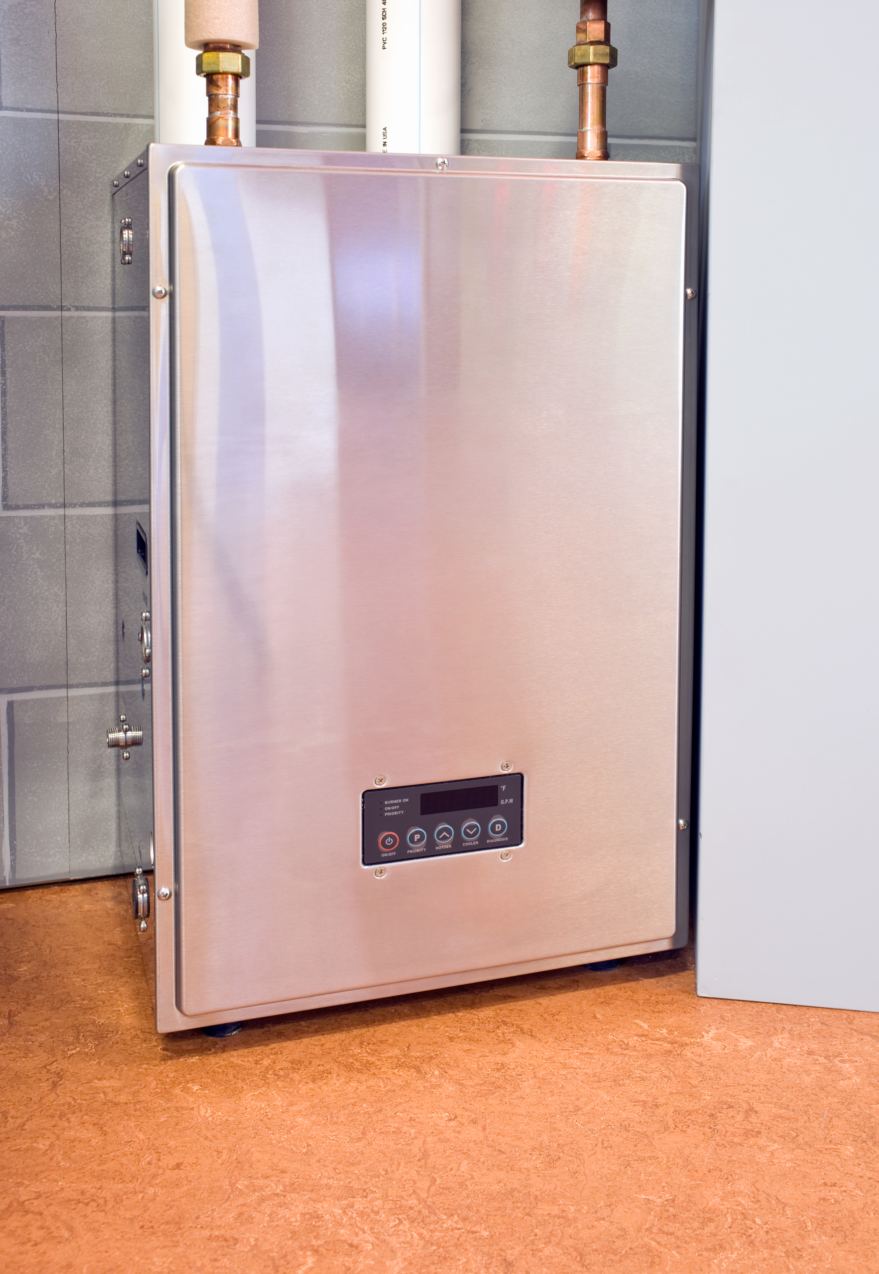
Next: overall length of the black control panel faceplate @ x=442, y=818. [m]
roughly 0.14 metres

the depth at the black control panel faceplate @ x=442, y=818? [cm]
roughly 157 centimetres

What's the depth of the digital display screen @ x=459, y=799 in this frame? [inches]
roughly 62 inches

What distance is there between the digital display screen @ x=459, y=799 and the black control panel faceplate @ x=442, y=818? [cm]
roughly 2 centimetres

